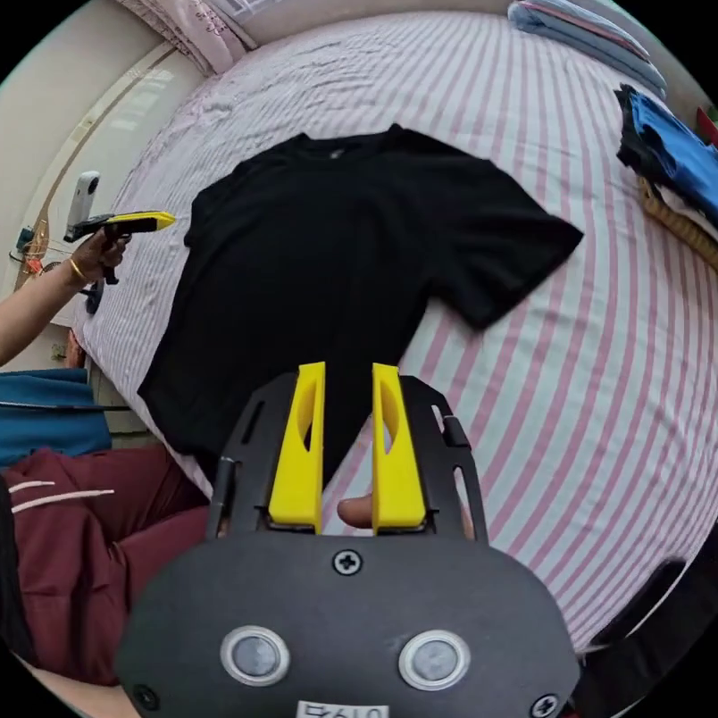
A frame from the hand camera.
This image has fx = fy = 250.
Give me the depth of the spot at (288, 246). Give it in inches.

14.4 in.

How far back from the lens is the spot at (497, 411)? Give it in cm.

About 24.5 cm.

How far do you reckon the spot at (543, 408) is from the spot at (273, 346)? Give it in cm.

Approximately 35.1 cm.

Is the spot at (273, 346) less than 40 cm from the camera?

yes

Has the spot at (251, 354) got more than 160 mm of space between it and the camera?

yes

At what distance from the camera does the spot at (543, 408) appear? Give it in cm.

Roughly 22.7 cm from the viewpoint.

